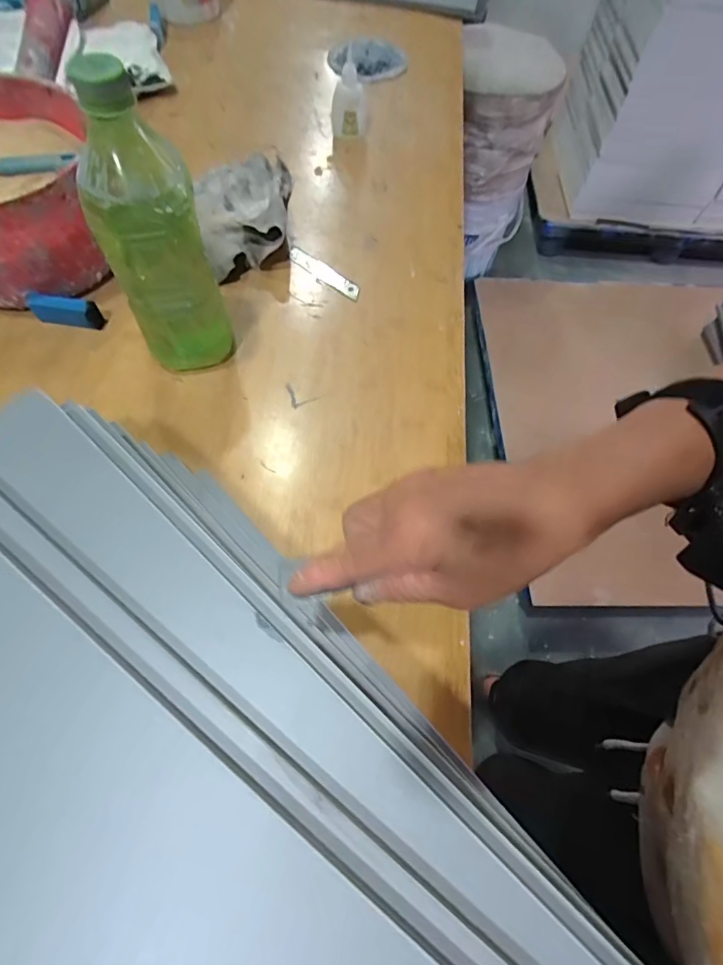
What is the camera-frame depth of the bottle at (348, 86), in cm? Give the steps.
Edges: (348, 45), (348, 138)
Real size across the line of sight: about 11.2 cm
Size in pixels = 138 - 45 = 93 px
Focal length: about 470 px
Distance from the camera = focal length * real size / size in pixels = 470 * 11.2 / 93 = 56.6 cm
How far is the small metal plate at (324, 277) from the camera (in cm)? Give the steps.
Edges: (289, 252), (358, 296)
Real size across the line of sight: about 8.5 cm
Size in pixels = sqrt((358 - 289)^2 + (296 - 252)^2) = 82 px
Distance from the camera = focal length * real size / size in pixels = 470 * 8.5 / 82 = 48.7 cm
